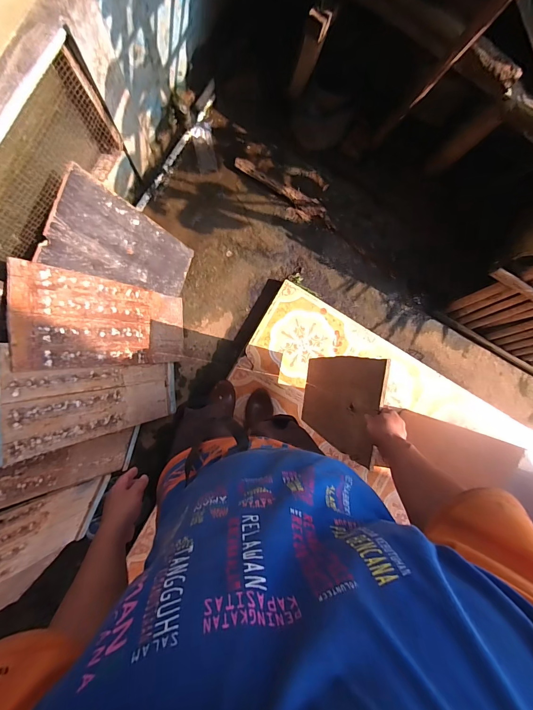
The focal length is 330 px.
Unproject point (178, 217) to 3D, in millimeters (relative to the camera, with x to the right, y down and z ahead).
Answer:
(-366, -572, 1376)

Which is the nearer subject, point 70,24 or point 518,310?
point 70,24

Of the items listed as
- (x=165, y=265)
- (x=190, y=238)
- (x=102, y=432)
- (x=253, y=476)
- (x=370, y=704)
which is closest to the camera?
(x=370, y=704)

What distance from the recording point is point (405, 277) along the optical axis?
1.508m

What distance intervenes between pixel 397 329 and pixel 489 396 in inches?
22.27

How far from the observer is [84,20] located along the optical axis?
2.259 feet

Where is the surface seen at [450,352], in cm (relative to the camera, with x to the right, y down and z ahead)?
(86.1, -1.0, 155.1)

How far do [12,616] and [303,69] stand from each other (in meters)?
2.409

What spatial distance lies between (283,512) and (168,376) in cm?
110.8

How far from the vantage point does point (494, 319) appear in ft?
4.555

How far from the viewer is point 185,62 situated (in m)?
1.153

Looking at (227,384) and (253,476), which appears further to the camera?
(227,384)

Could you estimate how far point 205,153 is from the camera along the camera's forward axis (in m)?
1.379

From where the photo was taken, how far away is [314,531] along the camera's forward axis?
12.43 inches

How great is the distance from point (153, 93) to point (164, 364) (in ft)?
3.048

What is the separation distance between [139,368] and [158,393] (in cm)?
14.5

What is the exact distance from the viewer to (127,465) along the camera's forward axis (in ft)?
4.394

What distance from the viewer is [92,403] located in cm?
100.9

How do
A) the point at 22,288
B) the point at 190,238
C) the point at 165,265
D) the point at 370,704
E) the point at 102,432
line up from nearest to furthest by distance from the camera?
1. the point at 370,704
2. the point at 22,288
3. the point at 102,432
4. the point at 165,265
5. the point at 190,238

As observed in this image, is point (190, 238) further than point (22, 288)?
Yes

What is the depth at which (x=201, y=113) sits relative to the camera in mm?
1342

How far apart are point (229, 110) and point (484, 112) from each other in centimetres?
95.5

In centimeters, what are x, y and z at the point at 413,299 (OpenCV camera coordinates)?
(67.4, -25.3, 151.4)
